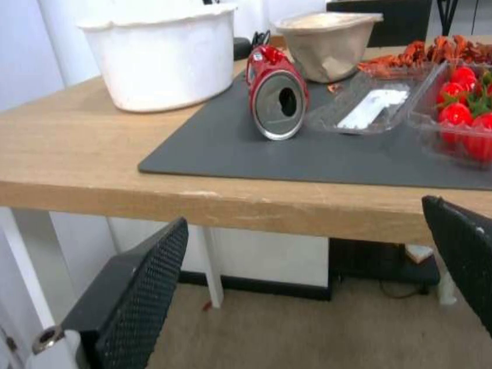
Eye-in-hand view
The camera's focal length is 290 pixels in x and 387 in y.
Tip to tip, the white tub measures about 18.8 centimetres.
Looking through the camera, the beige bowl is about 39.5 centimetres away.
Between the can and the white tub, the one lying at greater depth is the white tub.
